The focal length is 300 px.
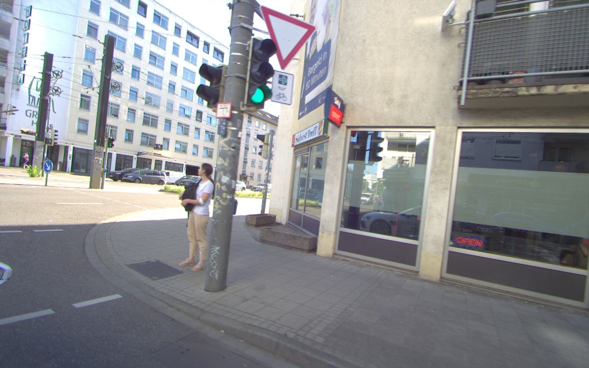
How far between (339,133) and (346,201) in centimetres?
135

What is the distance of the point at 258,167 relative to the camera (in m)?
66.9

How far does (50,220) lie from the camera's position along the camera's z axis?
24.8ft

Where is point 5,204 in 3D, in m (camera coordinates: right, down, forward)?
(-8.59, 0.33, 8.95)

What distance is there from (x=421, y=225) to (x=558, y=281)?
205 centimetres

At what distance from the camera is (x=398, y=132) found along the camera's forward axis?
5.71 meters

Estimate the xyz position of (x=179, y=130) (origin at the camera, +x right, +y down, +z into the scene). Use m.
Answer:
(-18.70, -9.65, 48.81)

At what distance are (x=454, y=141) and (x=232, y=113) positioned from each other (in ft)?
12.3

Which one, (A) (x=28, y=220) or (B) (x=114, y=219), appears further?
(B) (x=114, y=219)

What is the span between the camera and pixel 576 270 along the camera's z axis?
5.29m

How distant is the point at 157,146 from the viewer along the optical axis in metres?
43.8

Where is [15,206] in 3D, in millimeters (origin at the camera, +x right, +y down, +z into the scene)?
(-8014, 397, 8653)

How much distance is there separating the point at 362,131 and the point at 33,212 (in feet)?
29.3

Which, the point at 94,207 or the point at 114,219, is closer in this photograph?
the point at 114,219

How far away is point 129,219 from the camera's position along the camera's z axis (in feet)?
29.7

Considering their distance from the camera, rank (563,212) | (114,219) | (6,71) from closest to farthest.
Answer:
(563,212) < (114,219) < (6,71)

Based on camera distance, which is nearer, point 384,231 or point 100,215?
point 384,231

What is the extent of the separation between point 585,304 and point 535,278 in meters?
0.63

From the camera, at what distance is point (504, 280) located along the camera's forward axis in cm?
479

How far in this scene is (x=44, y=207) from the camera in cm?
931

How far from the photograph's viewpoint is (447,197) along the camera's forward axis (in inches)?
205

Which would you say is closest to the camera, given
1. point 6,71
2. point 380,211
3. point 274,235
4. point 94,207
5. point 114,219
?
point 380,211

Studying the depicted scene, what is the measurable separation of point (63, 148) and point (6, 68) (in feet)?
30.6
